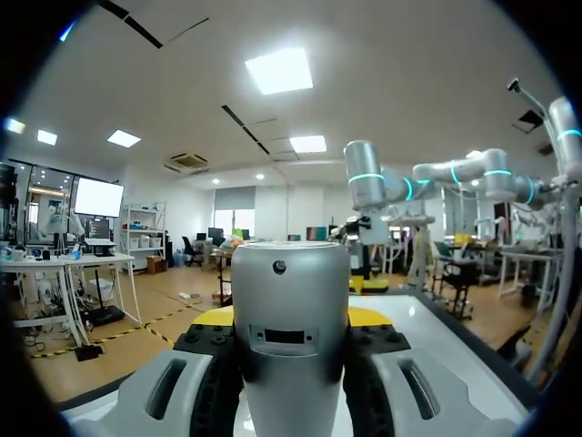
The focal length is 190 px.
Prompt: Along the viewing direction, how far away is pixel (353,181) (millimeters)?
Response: roughly 478 mm

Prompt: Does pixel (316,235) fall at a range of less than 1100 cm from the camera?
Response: yes

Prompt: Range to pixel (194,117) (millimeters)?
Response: roughly 2185 mm

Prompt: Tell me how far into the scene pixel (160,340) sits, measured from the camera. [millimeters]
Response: roughly 1210 mm

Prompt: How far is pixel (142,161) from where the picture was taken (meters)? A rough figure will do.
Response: roughly 3.30 m

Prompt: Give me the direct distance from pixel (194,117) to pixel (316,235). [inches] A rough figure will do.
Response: roughly 151 in

